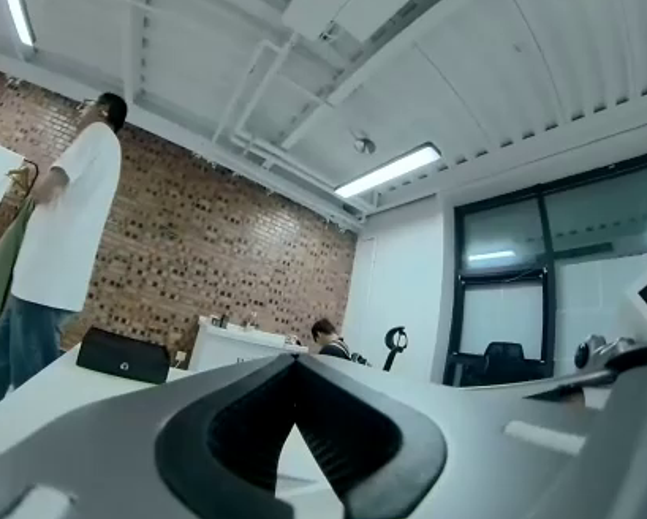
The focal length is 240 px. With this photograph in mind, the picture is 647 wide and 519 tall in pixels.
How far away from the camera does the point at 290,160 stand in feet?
7.826

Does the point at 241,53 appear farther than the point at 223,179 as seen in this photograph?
No

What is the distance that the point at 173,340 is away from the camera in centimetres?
192.9

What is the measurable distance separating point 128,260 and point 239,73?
199.4cm

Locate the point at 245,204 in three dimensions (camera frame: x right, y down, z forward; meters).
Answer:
(-0.865, -0.616, 2.534)

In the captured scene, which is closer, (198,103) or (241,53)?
(241,53)

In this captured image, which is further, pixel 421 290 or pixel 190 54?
pixel 421 290

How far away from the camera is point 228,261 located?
235.0 centimetres

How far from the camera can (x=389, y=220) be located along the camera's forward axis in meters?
3.120

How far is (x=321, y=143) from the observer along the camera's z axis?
2.432 metres

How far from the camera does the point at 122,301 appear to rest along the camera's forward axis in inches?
66.74

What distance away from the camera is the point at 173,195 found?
205.0 cm

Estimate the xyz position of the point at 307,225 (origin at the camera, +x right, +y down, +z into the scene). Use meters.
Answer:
(-0.198, -0.436, 3.021)

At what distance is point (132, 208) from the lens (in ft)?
5.912

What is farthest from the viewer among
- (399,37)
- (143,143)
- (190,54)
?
(143,143)

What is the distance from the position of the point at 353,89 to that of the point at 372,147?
50.2cm

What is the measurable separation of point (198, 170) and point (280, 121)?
1027mm

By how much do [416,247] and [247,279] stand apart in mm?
1909

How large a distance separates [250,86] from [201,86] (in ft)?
1.778

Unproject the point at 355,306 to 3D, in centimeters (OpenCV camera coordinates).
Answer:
(41.8, 61.1, 312.6)

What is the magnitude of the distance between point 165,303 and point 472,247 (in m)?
3.203

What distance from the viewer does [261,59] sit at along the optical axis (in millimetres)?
1513

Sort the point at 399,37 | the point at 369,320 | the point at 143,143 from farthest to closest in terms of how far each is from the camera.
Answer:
the point at 369,320, the point at 143,143, the point at 399,37
